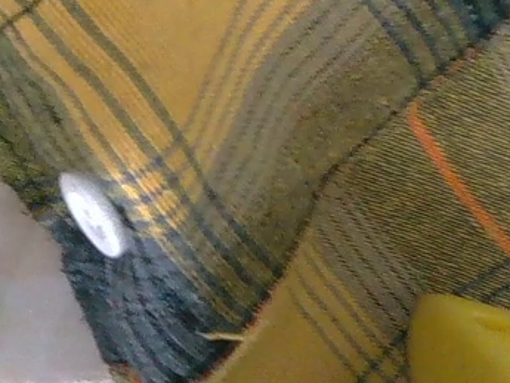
What three-part shift, in the hand's frame, reaches the plaid cloth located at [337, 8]?
Answer: Shift 2.0 centimetres to the right, 4.9 centimetres up and 0.8 centimetres forward.
